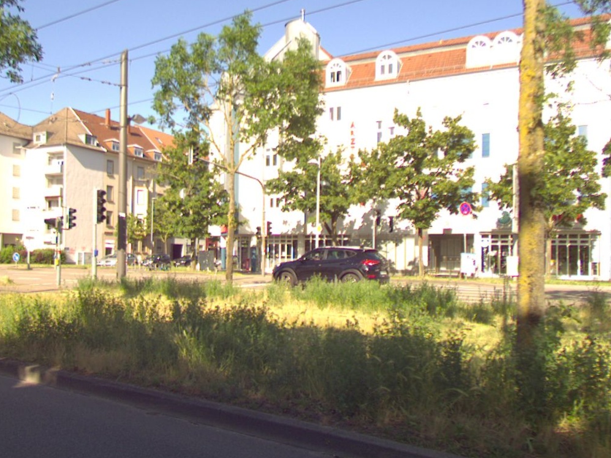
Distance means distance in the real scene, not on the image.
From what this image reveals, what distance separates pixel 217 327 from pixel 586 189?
34.3 m

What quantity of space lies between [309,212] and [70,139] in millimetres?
42865

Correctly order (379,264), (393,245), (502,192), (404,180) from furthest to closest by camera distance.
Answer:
(393,245), (502,192), (404,180), (379,264)

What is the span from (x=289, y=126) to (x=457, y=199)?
16537 mm

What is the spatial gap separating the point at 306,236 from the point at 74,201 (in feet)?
114

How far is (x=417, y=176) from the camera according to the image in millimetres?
31535

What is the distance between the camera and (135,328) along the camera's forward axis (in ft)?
27.9

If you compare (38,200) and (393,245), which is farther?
(38,200)

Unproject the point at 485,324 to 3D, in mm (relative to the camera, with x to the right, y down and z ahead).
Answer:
(3411, 1788, 12424)

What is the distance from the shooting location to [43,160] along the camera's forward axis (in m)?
69.6

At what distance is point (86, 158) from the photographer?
71.8m

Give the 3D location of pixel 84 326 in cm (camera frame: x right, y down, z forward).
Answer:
(-282, 121, 750)

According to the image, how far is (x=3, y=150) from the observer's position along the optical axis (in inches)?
2675

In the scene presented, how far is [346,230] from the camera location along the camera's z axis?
47.2 meters

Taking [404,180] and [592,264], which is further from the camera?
[592,264]

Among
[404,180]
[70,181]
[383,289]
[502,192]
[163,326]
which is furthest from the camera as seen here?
[70,181]

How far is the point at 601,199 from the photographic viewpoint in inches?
1455

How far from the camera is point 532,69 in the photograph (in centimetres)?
500

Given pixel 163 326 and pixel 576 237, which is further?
pixel 576 237

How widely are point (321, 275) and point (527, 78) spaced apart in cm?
1170

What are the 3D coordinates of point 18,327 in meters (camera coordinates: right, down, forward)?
(-3.74, 1.26, 7.52)

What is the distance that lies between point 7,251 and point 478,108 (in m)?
49.2

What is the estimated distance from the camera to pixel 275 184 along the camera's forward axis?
41469mm
